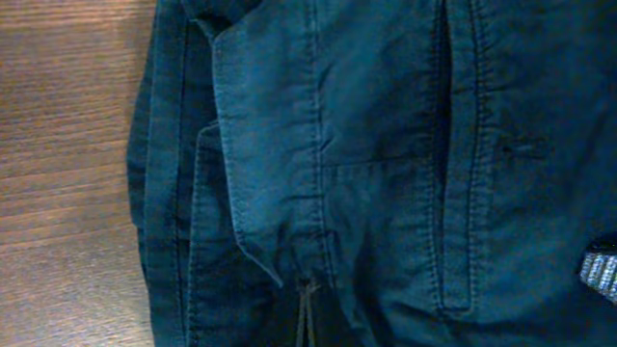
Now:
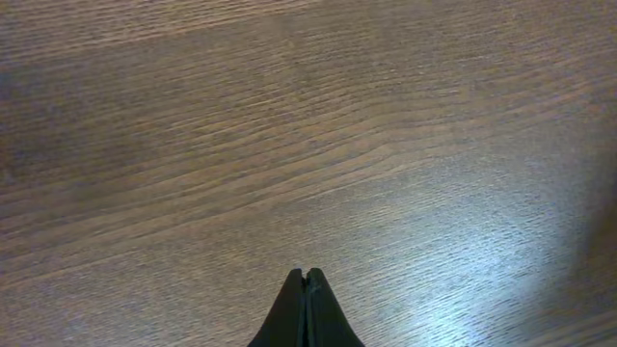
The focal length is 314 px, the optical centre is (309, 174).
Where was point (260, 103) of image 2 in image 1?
hidden
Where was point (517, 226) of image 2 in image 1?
hidden
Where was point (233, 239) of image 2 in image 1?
hidden
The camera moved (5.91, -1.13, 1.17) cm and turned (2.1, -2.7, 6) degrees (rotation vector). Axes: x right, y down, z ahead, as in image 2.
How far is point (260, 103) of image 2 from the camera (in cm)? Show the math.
In image 1: hidden, so can't triangulate
Depth ~ 17.3 cm
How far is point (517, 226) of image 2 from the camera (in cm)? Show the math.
In image 1: hidden, so can't triangulate
Depth ~ 19.9 cm
